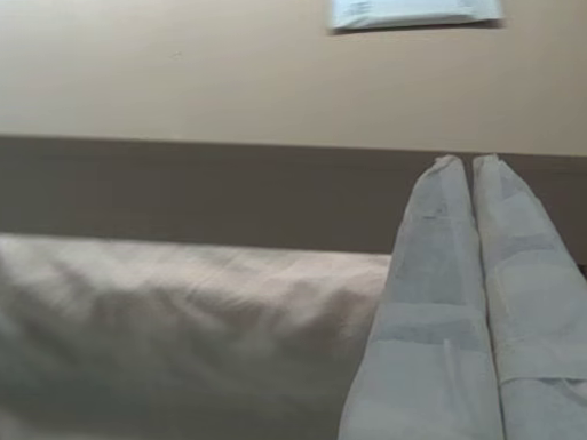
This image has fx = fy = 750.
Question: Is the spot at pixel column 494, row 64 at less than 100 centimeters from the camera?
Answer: Yes.

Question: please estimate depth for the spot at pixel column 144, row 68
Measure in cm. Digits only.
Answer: 53.7

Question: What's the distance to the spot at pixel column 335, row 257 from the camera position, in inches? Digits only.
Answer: 30.9

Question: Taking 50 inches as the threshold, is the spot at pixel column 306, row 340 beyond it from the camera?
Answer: No.

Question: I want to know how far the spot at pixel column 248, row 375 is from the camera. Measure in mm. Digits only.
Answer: 816

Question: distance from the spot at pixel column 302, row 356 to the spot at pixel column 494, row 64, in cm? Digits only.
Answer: 40.8

